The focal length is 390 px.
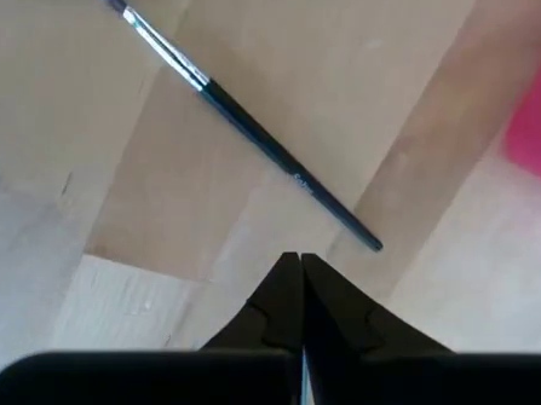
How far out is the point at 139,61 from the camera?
0.119 metres

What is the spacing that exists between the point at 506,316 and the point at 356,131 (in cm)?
16.9

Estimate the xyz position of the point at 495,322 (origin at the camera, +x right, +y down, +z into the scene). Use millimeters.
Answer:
(136, 72, 237)

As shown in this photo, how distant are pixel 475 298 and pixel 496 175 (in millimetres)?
75

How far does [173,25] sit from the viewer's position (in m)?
0.119

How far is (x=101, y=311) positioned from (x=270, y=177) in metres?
0.083

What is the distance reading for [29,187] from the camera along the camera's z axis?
124 millimetres

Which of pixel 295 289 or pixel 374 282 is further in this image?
pixel 374 282

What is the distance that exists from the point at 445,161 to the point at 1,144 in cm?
16.9

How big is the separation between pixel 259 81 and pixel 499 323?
0.211 meters

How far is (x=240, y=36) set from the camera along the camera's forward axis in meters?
0.126

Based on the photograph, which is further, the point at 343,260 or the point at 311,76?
the point at 343,260

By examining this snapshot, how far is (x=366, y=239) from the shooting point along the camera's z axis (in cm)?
17.3

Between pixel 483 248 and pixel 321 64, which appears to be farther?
pixel 483 248

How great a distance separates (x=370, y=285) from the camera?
190 mm

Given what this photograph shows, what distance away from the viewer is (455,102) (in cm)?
16.3

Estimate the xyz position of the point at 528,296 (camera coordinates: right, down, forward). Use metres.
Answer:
(0.156, 0.057, 0.237)

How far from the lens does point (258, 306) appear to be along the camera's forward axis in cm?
7.3

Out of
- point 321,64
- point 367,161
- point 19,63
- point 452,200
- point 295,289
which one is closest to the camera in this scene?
point 295,289

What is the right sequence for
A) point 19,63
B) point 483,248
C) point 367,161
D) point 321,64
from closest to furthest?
point 19,63, point 321,64, point 367,161, point 483,248

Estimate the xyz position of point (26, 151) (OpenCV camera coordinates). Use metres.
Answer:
(-0.075, -0.016, 0.119)

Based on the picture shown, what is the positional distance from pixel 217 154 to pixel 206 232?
3.1cm

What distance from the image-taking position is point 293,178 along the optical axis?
0.495 ft
